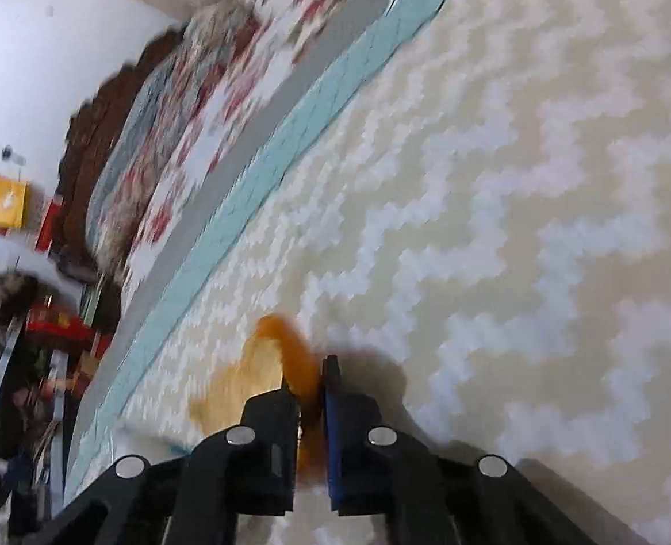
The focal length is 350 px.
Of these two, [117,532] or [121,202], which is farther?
[121,202]

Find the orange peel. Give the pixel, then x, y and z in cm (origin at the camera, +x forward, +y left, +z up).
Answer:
[261,369], at (11.8, 2.5, -3.4)

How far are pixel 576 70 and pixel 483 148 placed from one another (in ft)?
0.187

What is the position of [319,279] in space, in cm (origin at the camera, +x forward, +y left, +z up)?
(16.6, 0.7, -0.3)

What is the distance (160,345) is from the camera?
301 millimetres

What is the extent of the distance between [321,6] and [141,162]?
1.113m

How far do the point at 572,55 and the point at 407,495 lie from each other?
0.167 m

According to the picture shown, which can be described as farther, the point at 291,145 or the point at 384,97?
the point at 291,145

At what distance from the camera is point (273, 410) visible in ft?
0.299

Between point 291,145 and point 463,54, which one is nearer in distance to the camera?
point 463,54

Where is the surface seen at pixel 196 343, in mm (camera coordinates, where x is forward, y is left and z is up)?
(239, 100, -51)

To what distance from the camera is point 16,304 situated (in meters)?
1.487

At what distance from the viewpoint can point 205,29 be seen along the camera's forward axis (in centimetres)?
116.2

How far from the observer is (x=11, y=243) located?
159.5 cm

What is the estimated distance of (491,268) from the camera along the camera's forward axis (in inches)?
4.16

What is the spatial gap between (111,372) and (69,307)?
2075 millimetres

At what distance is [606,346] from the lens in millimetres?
71

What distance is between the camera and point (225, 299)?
232 millimetres
